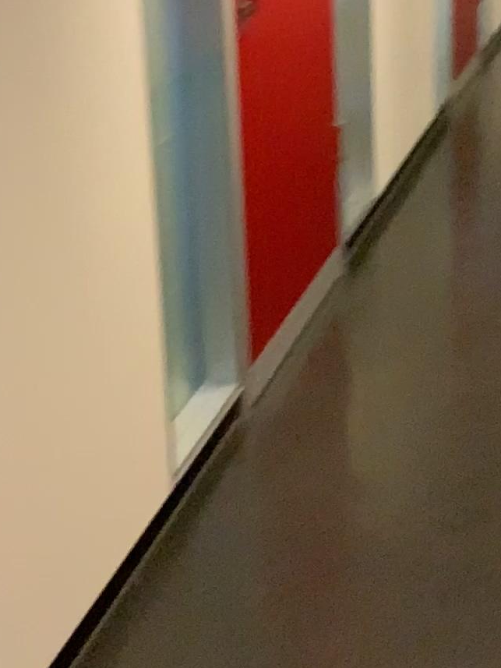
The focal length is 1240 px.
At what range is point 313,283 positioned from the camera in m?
3.46

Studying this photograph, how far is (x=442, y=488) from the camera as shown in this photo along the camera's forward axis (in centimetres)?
270

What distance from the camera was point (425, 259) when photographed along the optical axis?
4020mm

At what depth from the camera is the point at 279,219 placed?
10.4ft

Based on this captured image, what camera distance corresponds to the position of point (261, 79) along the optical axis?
2.95 meters

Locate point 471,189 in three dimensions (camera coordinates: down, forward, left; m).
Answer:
(-0.54, 4.65, -0.83)

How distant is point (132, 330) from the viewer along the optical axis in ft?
7.60

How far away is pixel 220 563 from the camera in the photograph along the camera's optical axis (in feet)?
8.11

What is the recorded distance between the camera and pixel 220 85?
277cm

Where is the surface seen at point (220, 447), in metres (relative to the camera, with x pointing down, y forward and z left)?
(0.25, 2.88, 0.07)

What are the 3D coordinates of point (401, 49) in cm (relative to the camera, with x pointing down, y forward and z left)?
(-101, 437, -54)

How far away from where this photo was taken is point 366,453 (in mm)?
2855
